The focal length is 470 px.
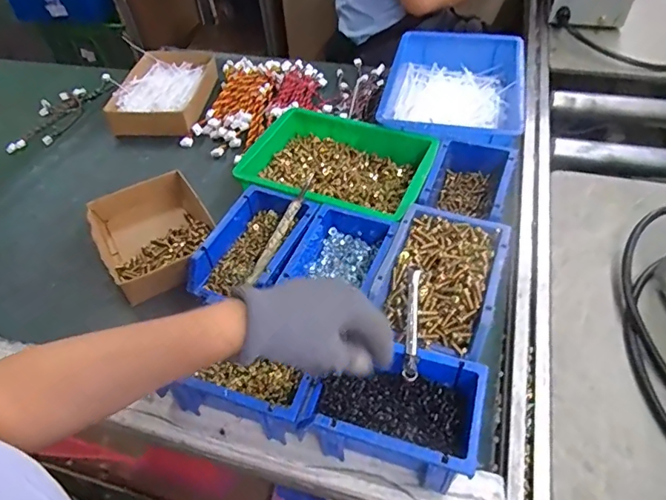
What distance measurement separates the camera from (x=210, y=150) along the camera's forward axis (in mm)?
786

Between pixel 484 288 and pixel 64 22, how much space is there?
84.81 inches

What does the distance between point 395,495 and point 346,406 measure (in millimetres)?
88

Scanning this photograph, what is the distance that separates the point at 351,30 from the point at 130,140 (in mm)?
715

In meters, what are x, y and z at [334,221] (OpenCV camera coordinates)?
(0.001, -0.036, 0.597)

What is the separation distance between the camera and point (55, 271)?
64.3 cm

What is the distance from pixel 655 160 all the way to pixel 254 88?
2.271 ft

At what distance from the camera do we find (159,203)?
69.5 cm

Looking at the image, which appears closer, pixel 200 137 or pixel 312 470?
pixel 312 470

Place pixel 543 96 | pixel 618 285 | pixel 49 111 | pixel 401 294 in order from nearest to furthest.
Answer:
pixel 401 294 < pixel 618 285 < pixel 543 96 < pixel 49 111

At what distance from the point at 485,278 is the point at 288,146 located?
0.37 m

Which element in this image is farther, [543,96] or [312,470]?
[543,96]

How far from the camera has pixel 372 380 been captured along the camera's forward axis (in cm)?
47.2

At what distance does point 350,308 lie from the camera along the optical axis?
0.36 meters

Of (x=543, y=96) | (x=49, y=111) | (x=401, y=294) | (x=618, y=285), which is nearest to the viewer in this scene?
(x=401, y=294)

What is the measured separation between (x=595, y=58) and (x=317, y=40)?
995 millimetres

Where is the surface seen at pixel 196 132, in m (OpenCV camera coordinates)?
(-0.233, -0.201, 0.809)

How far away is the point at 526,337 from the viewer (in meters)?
0.55

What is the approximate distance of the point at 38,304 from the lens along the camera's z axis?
62.3 cm

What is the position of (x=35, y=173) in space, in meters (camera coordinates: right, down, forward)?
(-0.473, -0.121, 0.756)

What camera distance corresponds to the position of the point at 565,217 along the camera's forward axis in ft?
2.20

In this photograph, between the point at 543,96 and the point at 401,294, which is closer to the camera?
the point at 401,294

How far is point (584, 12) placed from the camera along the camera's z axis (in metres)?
1.00
